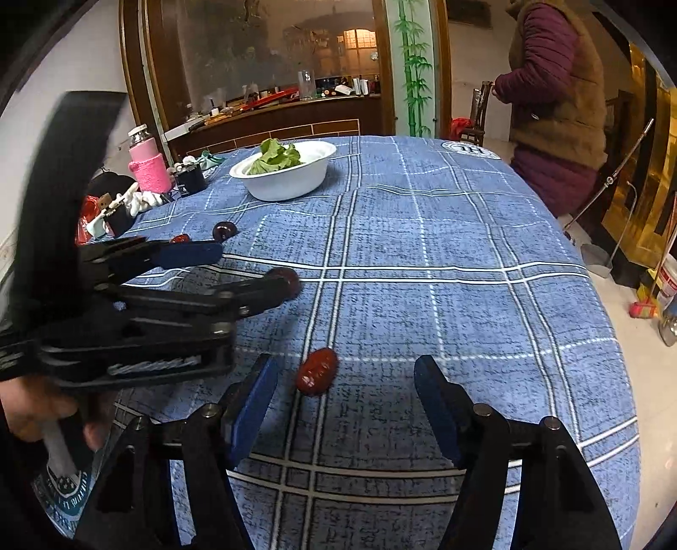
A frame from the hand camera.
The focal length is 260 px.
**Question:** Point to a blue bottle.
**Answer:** can't see any blue bottle

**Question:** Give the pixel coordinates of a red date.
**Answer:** (316, 370)

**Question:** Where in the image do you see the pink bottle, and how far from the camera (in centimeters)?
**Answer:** (148, 163), 39 centimetres

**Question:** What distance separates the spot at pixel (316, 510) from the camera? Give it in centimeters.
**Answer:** about 9 centimetres

